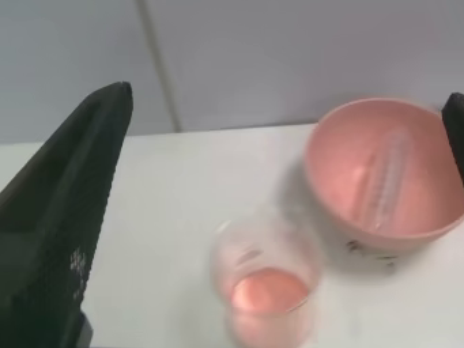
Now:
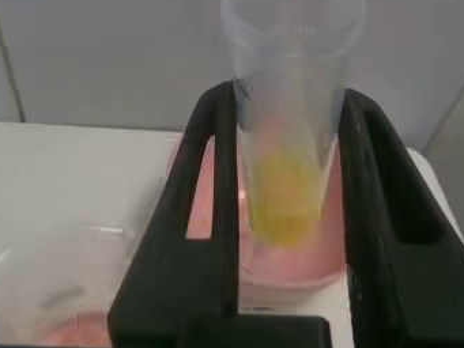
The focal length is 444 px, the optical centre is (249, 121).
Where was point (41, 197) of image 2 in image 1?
[209, 188]
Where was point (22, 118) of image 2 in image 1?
[178, 129]
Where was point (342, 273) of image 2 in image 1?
[453, 225]
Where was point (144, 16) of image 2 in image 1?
[269, 43]
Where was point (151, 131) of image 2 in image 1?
[278, 126]
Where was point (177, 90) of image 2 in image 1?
[296, 92]
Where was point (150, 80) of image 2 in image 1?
[275, 88]
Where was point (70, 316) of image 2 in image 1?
[251, 270]
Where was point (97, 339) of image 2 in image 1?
[275, 284]
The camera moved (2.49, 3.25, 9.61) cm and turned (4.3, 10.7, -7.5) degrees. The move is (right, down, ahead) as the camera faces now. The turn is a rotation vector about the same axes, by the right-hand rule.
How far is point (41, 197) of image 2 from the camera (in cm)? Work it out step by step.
Same point in image 1: (209, 188)
Lens distortion: small
Corrected for the turn = (209, 188) rotated by (-4.3, -10.7, 7.5) degrees = (111, 214)
Parallax in x = 111 - 41 = 70 px
Pixels from centre = 111 - 249 = -138 px
Depth = (focal length * move right - pixels from centre * move ahead) / parallax = (444 * 2.49 - (-138) * 9.61) / 70 = (1105.56 - (-1326.18)) / 70 = 2431.74 / 70 = 34.7 cm
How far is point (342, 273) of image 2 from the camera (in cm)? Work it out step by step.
Same point in image 1: (453, 225)
Lens distortion: small
Corrected for the turn = (453, 225) rotated by (-4.3, -10.7, 7.5) degrees = (347, 273)
Parallax in x = 347 - 342 = 5 px, too small to triangulate
Depth ~ 25.7 cm
